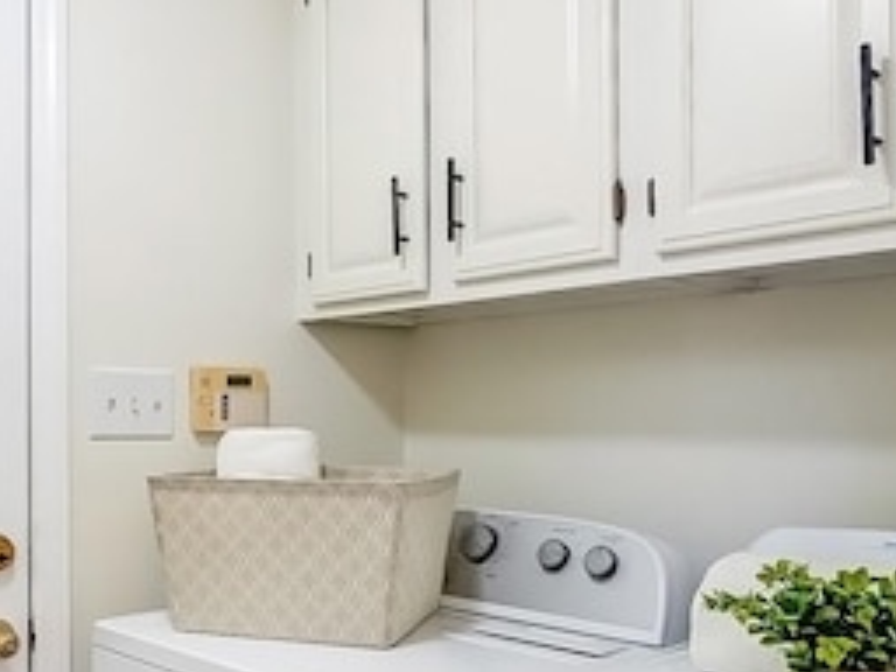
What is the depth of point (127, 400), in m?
1.77
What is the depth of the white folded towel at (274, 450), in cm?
158.5
